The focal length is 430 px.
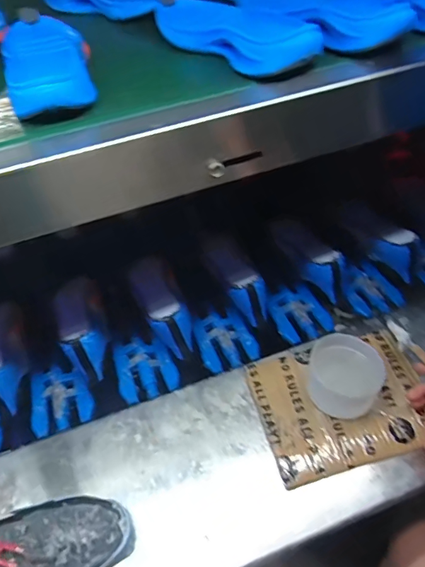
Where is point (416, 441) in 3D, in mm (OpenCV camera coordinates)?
(267, 207, 570)

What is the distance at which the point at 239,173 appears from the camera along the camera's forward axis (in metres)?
0.869

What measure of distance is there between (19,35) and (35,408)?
53.8 centimetres

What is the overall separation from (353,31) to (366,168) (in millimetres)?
422

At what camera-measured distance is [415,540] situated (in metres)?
0.724

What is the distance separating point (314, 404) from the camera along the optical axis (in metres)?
0.600

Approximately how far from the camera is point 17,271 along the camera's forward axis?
3.076 ft

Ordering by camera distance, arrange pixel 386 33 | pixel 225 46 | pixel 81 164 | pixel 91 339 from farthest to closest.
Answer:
pixel 81 164, pixel 91 339, pixel 225 46, pixel 386 33

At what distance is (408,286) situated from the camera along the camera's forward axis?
804mm

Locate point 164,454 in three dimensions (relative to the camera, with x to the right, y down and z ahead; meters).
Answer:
(-0.065, 0.230, 0.582)

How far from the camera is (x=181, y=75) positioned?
488 mm

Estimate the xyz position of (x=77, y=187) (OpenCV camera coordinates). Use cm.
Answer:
(-29.7, -21.2, 93.4)

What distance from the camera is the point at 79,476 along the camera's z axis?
0.575 metres

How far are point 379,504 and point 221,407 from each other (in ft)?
0.767

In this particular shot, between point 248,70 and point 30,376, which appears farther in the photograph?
point 30,376

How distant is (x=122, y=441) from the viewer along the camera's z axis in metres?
0.599

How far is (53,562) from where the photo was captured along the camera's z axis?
1.610 feet

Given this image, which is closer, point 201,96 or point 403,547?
point 201,96

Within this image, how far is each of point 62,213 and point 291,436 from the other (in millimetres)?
679

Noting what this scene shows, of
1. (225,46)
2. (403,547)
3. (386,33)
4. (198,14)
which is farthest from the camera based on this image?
(403,547)

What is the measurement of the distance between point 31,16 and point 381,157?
62.1 cm

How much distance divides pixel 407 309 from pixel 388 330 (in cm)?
8.6

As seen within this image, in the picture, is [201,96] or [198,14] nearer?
[201,96]
